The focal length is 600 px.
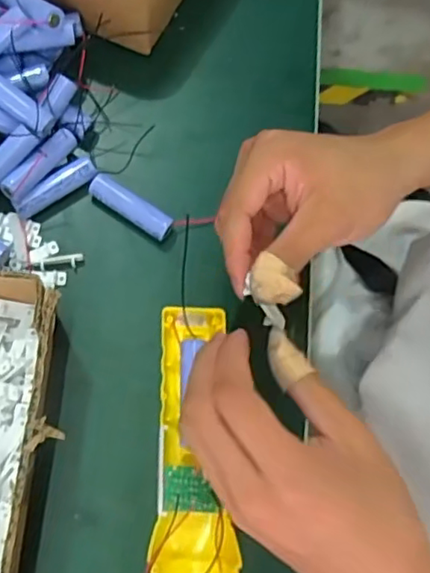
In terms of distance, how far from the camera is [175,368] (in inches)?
15.78

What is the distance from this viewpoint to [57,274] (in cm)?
41.4

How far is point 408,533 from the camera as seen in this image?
11.53 inches

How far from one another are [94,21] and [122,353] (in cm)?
25.1

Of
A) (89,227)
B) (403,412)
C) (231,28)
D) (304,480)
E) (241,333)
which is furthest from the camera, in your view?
(231,28)

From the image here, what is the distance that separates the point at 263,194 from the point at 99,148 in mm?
175

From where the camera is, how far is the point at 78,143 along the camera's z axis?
0.43m

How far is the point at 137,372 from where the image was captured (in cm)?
40.5

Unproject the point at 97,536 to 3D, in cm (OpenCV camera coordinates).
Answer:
(-7.5, 15.4, 37.9)

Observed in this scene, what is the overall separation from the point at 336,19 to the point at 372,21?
82 mm

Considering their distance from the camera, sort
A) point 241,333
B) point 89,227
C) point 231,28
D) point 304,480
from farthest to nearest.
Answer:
point 231,28, point 89,227, point 241,333, point 304,480

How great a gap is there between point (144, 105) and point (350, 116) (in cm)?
95.4

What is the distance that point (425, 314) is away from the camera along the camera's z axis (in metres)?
0.42

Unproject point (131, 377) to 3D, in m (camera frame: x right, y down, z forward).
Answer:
(-0.058, 0.060, 0.404)

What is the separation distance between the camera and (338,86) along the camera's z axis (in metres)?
1.34

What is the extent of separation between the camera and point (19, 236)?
0.41m

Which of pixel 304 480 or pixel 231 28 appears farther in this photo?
pixel 231 28

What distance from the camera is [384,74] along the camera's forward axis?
4.489 ft

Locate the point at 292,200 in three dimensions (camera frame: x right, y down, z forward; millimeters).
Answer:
(40, -48, 335)

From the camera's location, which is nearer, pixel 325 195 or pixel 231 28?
pixel 325 195

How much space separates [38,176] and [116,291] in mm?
100

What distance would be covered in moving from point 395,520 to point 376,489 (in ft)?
0.05

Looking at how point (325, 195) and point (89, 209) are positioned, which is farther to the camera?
point (89, 209)
